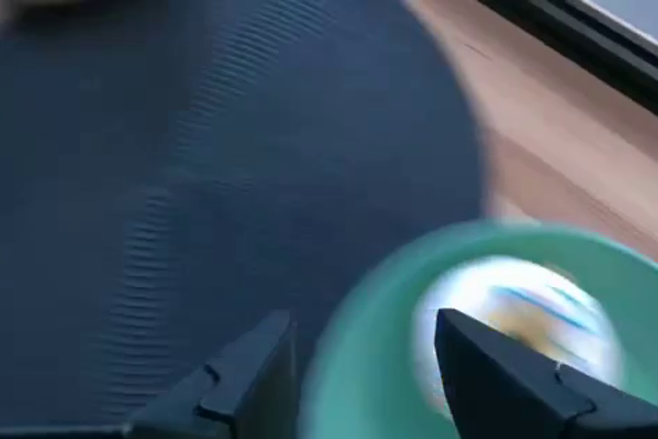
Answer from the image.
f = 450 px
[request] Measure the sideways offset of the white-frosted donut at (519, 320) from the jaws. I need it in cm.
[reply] Right 7 centimetres.
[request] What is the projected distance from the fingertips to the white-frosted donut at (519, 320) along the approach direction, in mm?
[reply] 80 millimetres.
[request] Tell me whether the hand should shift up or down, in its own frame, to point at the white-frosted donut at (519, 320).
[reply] Down.
